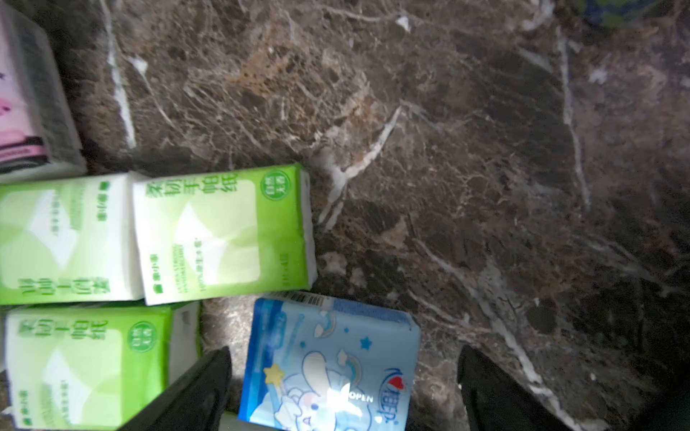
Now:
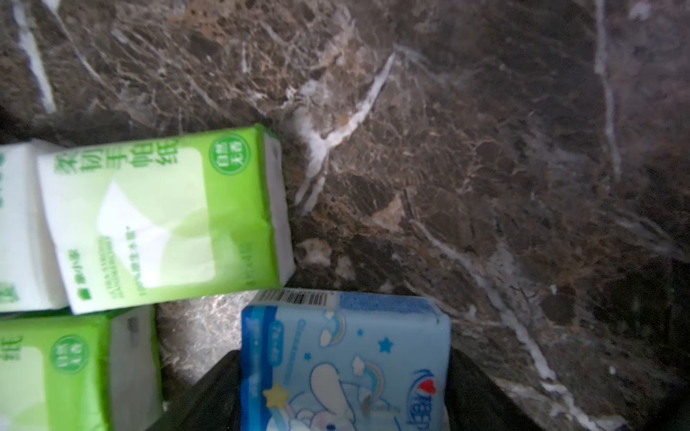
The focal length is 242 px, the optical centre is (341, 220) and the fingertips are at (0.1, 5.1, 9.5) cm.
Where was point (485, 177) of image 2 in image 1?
[475, 205]
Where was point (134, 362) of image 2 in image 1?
[184, 349]
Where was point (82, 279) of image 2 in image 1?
[158, 276]
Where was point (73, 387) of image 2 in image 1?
[142, 363]
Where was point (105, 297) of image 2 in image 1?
[173, 291]
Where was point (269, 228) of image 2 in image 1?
[302, 242]
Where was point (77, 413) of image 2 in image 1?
[144, 385]
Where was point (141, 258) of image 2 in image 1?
[204, 262]
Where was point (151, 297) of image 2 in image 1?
[207, 293]
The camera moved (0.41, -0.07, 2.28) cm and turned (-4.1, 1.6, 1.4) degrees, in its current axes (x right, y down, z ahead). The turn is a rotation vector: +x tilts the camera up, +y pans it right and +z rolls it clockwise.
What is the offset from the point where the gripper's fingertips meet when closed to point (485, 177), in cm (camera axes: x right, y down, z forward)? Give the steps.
In image 1: (475, 205)
Lens distortion: small
With the camera's turn undone = (475, 205) rotated by (4.1, -1.6, -1.4) degrees = (467, 185)
Disparity in x = 467 - 485 = -18 px
Pixels from centre = 467 - 341 = 126 px
Depth = (focal length * move right - pixels from centre * move ahead) / disparity = (242 * 0.41 - 126 * 2.28) / (-18) = (99.22 - 287.28) / (-18) = -188.06 / (-18) = 10.4 cm
Right of the camera = (x - centre x) * depth / focal length = (485 - 341) * 10.4 / 242 = 6.2 cm
Down from the camera = (y - centre y) * depth / focal length = (177 - 220) * 10.4 / 242 = -1.8 cm
Offset = (right, down, depth) - fingertips = (6.2, -1.8, 10.4) - (0.1, 5.1, 9.5) = (6.1, -6.9, 0.9) cm
Would the fingertips close on that exact spot? no
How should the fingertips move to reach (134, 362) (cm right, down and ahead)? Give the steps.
In image 1: (184, 349)
Lens distortion: small
With the camera's turn undone = (184, 349) rotated by (4.1, -1.6, -1.4) degrees = (183, 333)
Disparity in x = 183 - 134 = 49 px
Pixels from centre = 183 - 341 = -158 px
Depth = (focal length * move right - pixels from centre * move ahead) / disparity = (242 * 0.41 - (-158) * 2.28) / 49 = (99.22 - (-360.24)) / 49 = 459.46 / 49 = 9.4 cm
Right of the camera ≈ -8.1 cm
Down from the camera ≈ 5.1 cm
Offset = (right, down, depth) - fingertips = (-8.1, 5.1, 9.4) - (0.1, 5.1, 9.5) = (-8.2, 0.0, -0.1) cm
Would the fingertips close on that exact spot? no
